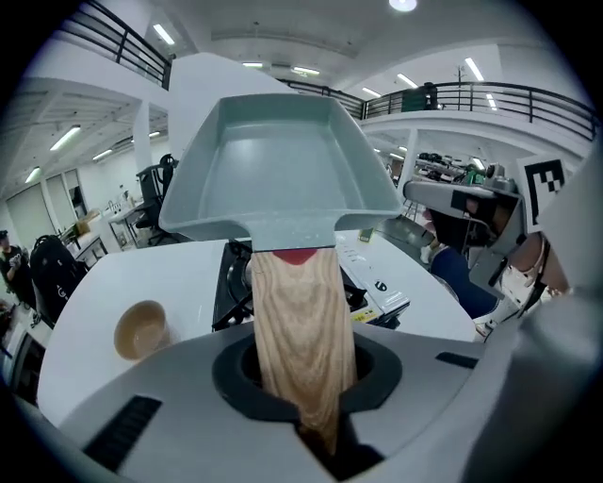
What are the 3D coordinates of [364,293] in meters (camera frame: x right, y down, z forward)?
(0.096, 0.078, 0.199)

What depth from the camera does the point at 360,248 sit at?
1.520ft

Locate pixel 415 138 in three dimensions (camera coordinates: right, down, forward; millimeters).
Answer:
(2752, -2526, 2407)

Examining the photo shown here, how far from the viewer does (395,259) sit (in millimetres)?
424

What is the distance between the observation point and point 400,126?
2596mm

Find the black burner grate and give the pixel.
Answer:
[234,282]

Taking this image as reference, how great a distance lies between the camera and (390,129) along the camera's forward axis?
9.570 ft

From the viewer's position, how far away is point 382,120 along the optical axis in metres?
2.95

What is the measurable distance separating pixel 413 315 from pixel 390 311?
13.6cm

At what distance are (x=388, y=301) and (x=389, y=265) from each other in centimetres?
23.2

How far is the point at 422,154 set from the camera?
2.55 metres

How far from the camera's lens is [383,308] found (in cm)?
19.6

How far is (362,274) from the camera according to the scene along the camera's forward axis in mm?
255
